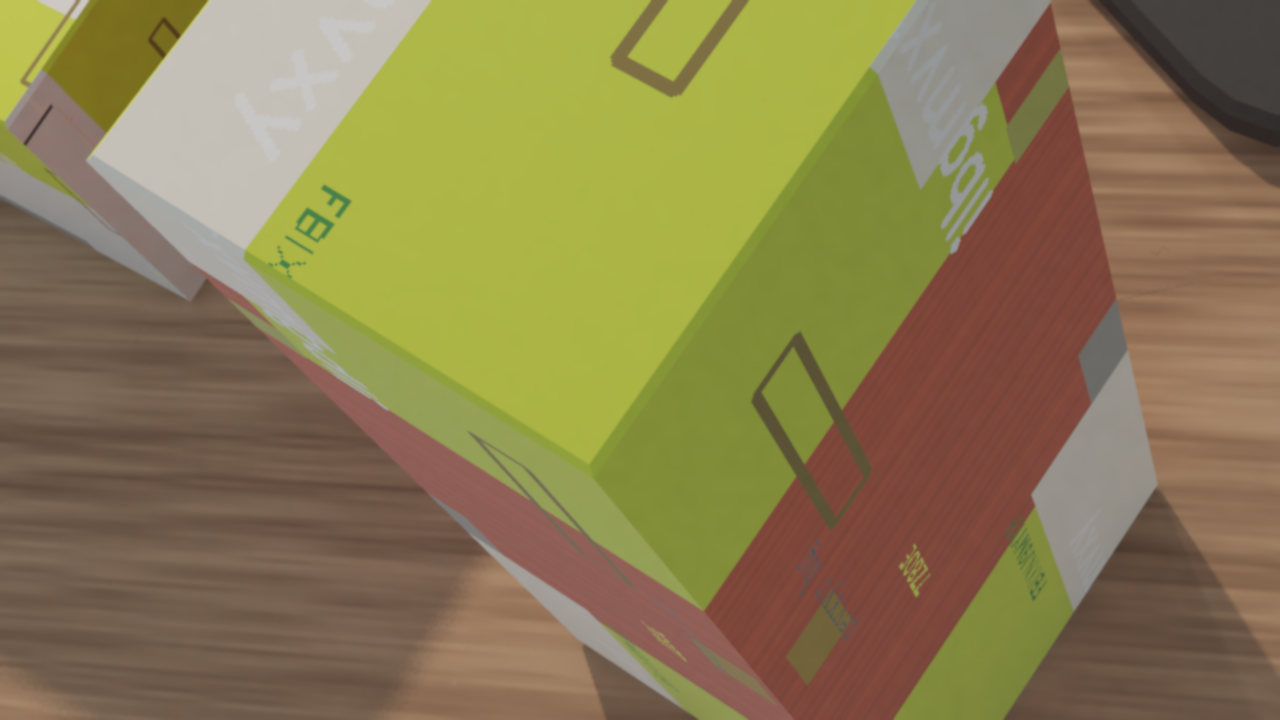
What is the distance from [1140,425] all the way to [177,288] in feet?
0.594

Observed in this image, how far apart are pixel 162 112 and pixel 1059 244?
0.112 meters

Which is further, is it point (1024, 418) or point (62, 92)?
point (62, 92)

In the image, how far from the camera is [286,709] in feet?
1.417

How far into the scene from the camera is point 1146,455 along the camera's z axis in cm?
39.1

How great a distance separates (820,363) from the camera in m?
0.263

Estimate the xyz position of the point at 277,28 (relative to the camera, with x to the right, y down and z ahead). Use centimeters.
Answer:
(-3.7, -3.4, 25.8)

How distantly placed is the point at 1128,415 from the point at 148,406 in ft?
0.608

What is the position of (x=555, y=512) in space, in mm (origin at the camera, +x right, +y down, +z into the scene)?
(-9, 17, 275)

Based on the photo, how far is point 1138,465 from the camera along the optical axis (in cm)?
39.0

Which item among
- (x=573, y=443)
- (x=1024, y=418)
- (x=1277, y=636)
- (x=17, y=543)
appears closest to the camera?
(x=573, y=443)

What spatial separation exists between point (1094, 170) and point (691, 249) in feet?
0.684

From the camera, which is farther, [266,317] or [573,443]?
[266,317]

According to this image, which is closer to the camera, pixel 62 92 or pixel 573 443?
pixel 573 443

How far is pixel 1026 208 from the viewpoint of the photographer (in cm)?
29.1

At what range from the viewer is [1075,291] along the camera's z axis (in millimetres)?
322

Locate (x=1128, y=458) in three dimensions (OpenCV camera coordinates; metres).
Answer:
(0.074, 0.015, 0.383)

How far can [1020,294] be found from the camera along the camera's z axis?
0.305 meters

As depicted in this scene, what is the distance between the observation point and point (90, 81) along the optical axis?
1.364 ft

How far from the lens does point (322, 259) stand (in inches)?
9.70

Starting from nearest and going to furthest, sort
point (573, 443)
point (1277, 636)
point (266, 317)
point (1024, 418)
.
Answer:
point (573, 443) < point (266, 317) < point (1024, 418) < point (1277, 636)

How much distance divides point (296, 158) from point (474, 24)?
22 mm

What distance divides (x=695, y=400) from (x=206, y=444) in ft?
0.755
